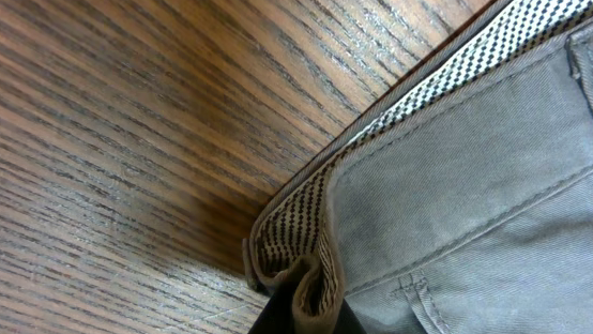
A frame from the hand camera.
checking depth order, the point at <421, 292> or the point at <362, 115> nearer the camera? The point at <362, 115>
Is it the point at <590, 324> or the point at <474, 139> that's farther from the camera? The point at <590, 324>
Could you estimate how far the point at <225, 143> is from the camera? Approx. 8.1 cm
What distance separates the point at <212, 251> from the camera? Approx. 9.1 cm
